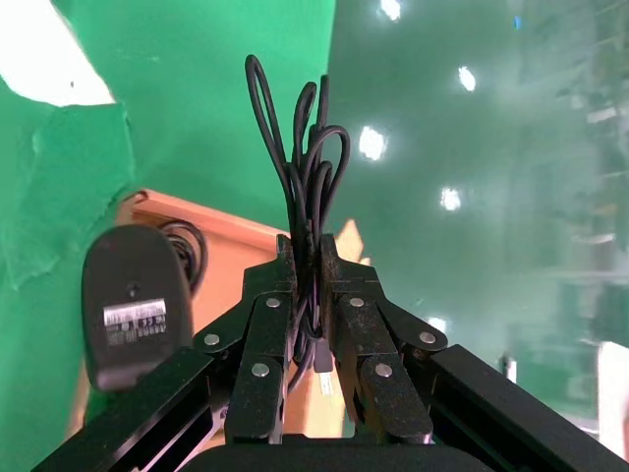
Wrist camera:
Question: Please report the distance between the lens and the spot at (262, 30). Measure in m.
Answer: The camera is 0.431 metres from the spot at (262, 30).

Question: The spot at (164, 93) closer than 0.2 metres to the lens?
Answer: No.

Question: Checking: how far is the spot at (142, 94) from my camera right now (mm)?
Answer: About 338 millimetres from the camera.

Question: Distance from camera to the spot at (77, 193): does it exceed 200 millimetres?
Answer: Yes.

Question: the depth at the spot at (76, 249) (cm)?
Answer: Estimated at 29.4 centimetres.

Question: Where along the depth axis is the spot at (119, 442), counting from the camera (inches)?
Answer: That's 2.8 inches.

